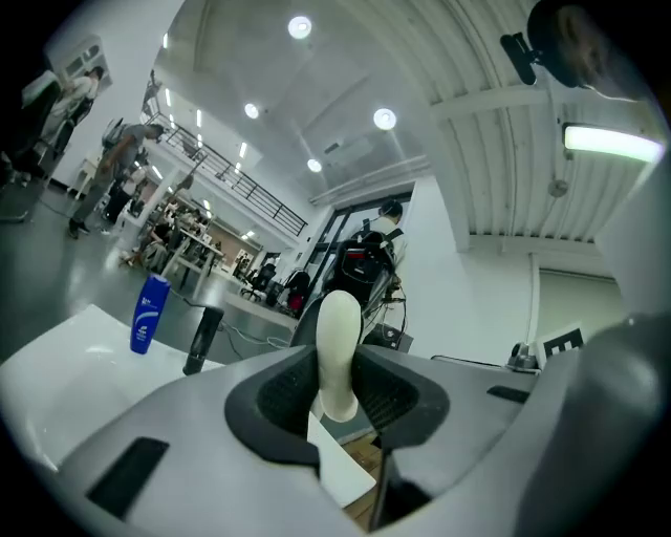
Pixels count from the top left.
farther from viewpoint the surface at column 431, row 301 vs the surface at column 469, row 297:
surface at column 431, row 301
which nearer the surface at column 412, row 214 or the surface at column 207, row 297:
surface at column 207, row 297
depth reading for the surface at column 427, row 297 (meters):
2.1
